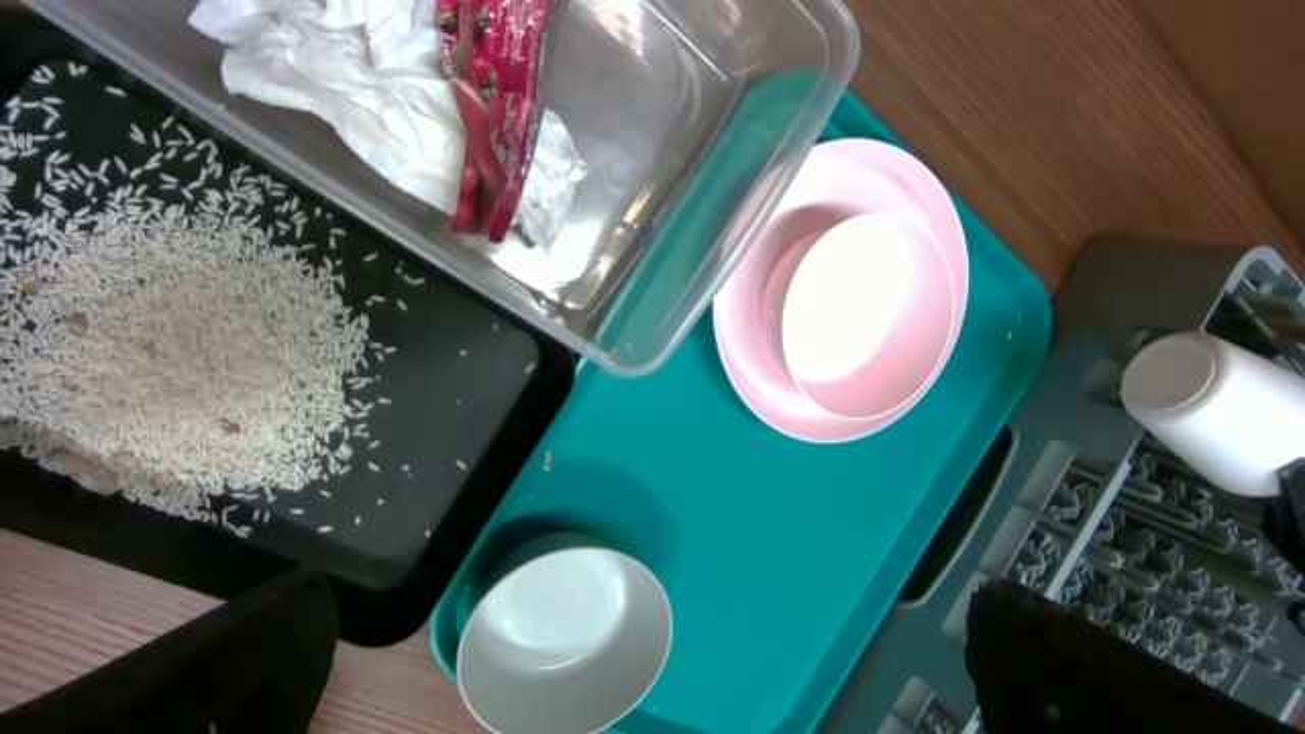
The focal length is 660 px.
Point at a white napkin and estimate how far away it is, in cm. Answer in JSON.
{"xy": [333, 60], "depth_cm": 27.5}
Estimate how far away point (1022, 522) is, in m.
0.448
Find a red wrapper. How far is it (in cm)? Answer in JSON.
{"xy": [492, 29], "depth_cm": 28.3}
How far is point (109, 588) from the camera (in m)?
0.322
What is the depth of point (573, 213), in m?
0.354
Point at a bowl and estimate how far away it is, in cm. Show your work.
Location: (867, 337)
Edges: (821, 407), (916, 229)
Size in the image = sqrt((916 - 821)^2 + (407 - 229)^2) = 202 px
Actual size: about 13.0 cm
Depth = focal length * actual size / size in the image = 660 * 13.0 / 202 = 42.5 cm
